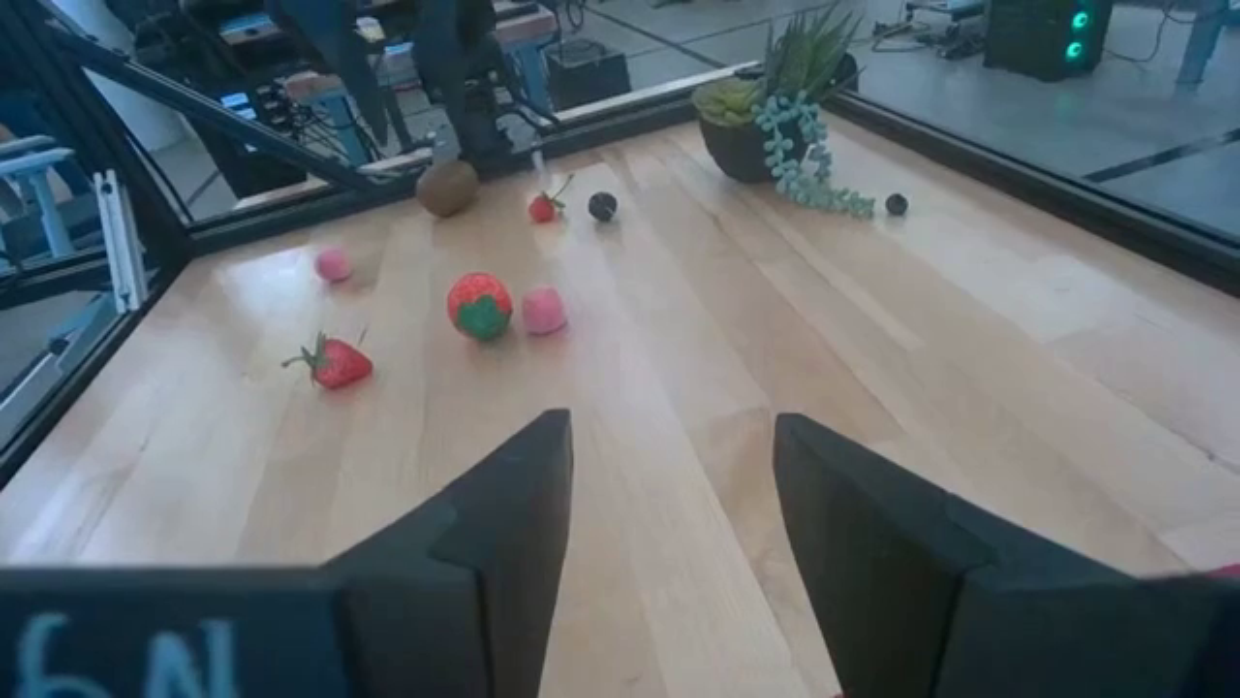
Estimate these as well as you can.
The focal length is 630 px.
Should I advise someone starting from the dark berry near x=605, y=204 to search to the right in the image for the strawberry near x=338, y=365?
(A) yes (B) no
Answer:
B
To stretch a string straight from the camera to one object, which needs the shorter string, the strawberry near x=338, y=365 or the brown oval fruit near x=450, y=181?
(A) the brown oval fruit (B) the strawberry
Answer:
B
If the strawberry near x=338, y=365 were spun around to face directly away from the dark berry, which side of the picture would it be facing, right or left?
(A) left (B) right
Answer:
A
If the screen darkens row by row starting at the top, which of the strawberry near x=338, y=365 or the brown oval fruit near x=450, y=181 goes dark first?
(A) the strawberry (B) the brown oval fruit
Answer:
B
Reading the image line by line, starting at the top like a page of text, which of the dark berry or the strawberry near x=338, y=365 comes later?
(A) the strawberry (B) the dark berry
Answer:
A
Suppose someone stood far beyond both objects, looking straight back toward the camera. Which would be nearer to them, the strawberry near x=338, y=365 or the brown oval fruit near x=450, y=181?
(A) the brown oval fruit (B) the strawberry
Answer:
A
